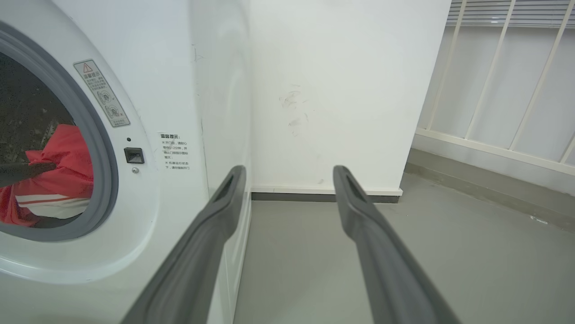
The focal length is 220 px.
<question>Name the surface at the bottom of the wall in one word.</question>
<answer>Floor</answer>
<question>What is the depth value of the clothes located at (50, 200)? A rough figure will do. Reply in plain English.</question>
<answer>About 33 centimeters.</answer>
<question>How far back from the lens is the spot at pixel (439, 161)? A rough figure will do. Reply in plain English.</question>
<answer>The spot at pixel (439, 161) sits about 142 centimeters away.</answer>
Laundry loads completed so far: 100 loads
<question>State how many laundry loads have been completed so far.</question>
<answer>100 loads have been completed so far.</answer>
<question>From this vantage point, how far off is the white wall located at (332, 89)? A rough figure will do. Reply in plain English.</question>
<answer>I'd say 84 centimeters.</answer>
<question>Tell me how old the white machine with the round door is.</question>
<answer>I can't tell its age from the photo.</answer>
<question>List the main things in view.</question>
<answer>Washing machine, red fabric, wall, railing, gripper fingers</answer>
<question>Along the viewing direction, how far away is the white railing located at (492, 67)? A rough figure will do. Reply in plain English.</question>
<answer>That's 117 centimeters.</answer>
